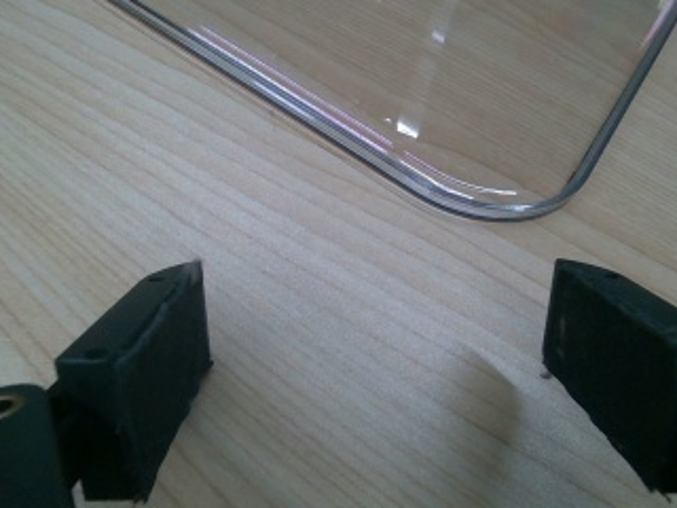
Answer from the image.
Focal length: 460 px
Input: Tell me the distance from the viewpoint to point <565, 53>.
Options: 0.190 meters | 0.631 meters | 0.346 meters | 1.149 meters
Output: 0.190 meters
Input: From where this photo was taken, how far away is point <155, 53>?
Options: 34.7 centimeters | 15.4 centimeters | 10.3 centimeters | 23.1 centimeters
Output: 15.4 centimeters
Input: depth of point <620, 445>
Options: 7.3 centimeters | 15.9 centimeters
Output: 7.3 centimeters
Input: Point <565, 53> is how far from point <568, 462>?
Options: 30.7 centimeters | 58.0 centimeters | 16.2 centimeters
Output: 16.2 centimeters
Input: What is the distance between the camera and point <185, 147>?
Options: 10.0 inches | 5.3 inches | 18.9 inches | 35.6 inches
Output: 5.3 inches
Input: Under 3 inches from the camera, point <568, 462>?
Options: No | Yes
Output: No
